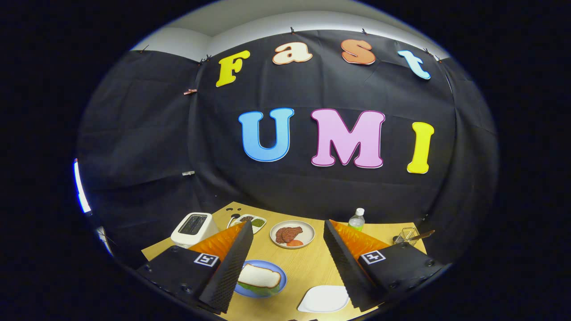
<question>For the log: distance between the spot at pixel (310,124) and the spot at pixel (355,86) in centimetres? Format: JSON</question>
<answer>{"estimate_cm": 33.4}</answer>
<question>Looking at this photo, what's the depth of the spot at pixel (310,124) in centimetres? Format: JSON</question>
<answer>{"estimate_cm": 68.8}</answer>
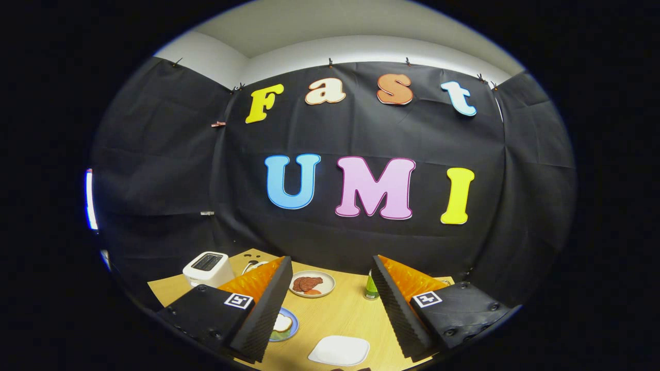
<question>For the log: distance between the spot at pixel (299,170) and the spot at pixel (226,264) in centimetres? Format: JSON</question>
<answer>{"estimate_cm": 62.6}</answer>
<question>Looking at this photo, what's the depth of the spot at pixel (299,170) in centimetres? Format: JSON</question>
<answer>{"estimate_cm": 86.8}</answer>
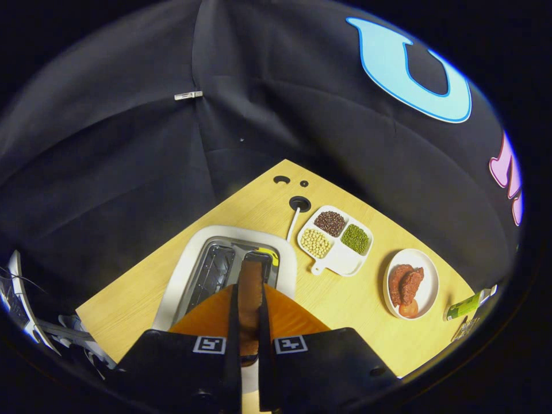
<question>For the log: distance between the spot at pixel (299,296) and the spot at pixel (201,330) in centimetres? Format: JSON</question>
<answer>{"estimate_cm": 28.6}</answer>
<question>Looking at this photo, what's the depth of the spot at pixel (201,330) in centimetres? Format: JSON</question>
<answer>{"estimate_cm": 7.2}</answer>
